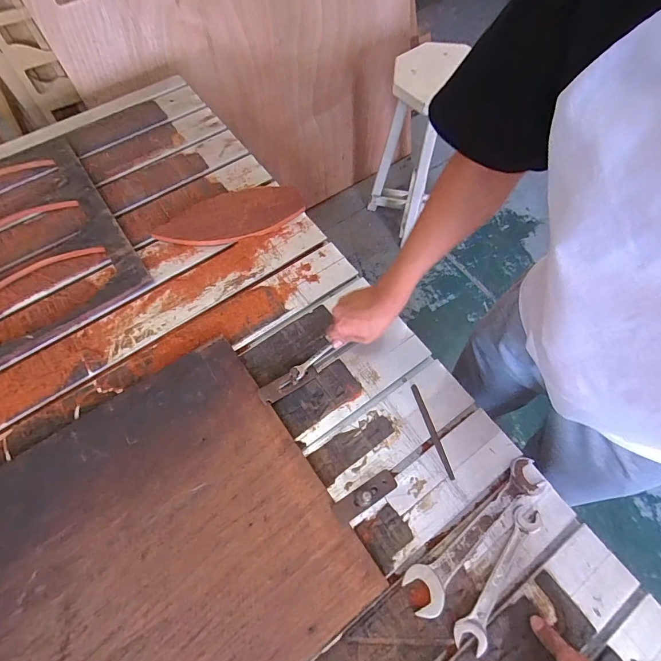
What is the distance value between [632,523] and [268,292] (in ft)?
4.57

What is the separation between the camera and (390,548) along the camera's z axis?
517 millimetres

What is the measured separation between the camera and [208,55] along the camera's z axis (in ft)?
3.89

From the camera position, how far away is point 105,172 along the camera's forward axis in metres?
0.82

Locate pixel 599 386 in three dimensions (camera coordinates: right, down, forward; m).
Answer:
(0.219, 0.045, 0.311)

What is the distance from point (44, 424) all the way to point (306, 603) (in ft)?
1.53

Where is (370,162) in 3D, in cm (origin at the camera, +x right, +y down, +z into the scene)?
(18.6, -78.7, 178.6)

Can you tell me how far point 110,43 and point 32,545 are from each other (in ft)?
3.98

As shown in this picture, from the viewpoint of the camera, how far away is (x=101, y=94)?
1108 millimetres

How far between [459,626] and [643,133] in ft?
1.80

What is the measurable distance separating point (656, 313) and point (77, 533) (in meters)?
0.67

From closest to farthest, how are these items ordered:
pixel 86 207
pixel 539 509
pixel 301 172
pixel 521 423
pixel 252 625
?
pixel 252 625 < pixel 539 509 < pixel 86 207 < pixel 521 423 < pixel 301 172

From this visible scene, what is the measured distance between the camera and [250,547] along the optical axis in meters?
0.51

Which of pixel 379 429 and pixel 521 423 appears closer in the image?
pixel 379 429

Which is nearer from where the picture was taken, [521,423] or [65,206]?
[65,206]

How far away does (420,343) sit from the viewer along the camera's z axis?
2.135 ft

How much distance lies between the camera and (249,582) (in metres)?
0.49

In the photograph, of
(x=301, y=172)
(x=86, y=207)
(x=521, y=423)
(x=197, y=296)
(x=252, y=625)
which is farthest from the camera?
(x=301, y=172)

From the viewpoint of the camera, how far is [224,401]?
0.59 m

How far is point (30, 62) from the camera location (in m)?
1.09

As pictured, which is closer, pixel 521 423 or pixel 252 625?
pixel 252 625

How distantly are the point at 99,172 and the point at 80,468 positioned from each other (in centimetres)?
61.6

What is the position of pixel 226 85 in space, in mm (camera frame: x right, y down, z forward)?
(-345, -812, 1265)
